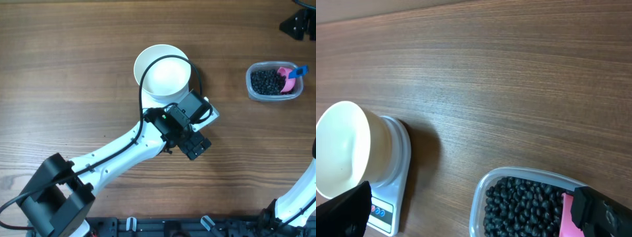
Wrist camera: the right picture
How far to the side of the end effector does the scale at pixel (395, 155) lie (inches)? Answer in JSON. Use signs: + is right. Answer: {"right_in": -5.8}
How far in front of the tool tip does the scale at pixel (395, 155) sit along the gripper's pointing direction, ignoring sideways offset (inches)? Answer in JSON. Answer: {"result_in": 9.9}
